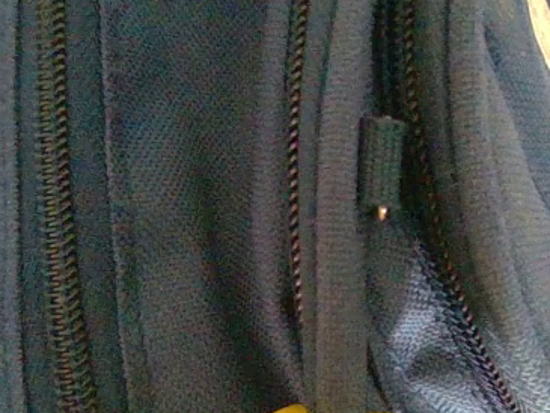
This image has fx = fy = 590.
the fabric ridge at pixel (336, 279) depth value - 3 inches
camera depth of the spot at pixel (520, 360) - 3 inches
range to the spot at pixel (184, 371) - 4 inches
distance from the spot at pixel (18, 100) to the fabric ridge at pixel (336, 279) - 2 inches
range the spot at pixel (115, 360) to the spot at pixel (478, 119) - 3 inches
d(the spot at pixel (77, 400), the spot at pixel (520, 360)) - 3 inches
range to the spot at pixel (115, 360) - 4 inches
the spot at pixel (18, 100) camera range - 4 inches
